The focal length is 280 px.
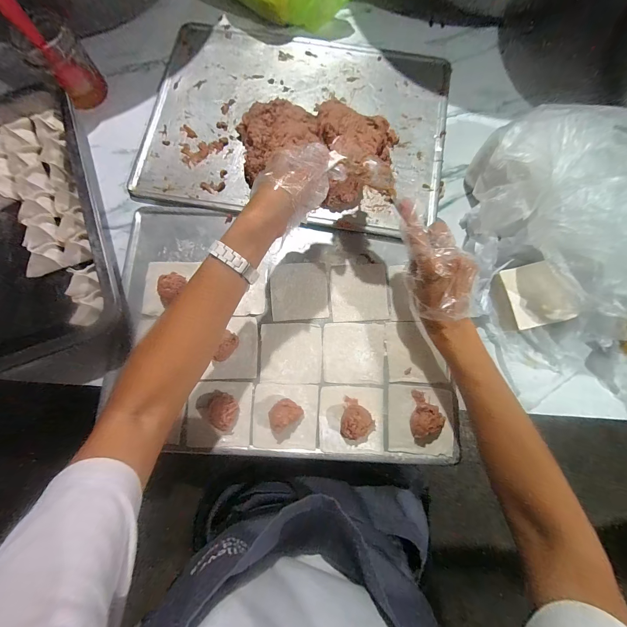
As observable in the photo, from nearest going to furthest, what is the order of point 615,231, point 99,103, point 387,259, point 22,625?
1. point 22,625
2. point 615,231
3. point 387,259
4. point 99,103

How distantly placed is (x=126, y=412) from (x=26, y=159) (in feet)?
1.358

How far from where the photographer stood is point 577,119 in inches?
11.42

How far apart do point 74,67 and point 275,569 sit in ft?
2.172

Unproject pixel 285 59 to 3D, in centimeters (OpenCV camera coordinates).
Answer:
(-4.6, -41.8, 46.9)

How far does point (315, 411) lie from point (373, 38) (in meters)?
0.607

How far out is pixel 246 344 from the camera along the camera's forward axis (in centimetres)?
38.1

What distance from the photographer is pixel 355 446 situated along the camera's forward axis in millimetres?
349

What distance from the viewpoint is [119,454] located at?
22.9cm

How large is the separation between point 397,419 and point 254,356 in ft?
0.653

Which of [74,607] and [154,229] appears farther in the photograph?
[154,229]

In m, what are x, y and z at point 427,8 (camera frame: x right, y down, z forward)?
(0.192, -0.515, 0.481)

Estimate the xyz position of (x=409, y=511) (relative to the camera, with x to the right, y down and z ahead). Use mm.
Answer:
(129, 265, 381)

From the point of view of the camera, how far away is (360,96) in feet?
1.501

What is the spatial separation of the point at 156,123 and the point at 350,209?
33.4 centimetres

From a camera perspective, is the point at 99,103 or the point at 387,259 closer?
the point at 387,259

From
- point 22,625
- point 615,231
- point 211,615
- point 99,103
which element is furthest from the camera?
point 99,103

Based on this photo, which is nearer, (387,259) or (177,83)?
(387,259)

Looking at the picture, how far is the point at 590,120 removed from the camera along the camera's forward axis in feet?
0.961

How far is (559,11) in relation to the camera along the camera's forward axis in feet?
1.382

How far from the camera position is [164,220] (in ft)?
1.357

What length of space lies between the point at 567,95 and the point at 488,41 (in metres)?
0.157

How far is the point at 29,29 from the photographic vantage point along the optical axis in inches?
13.20
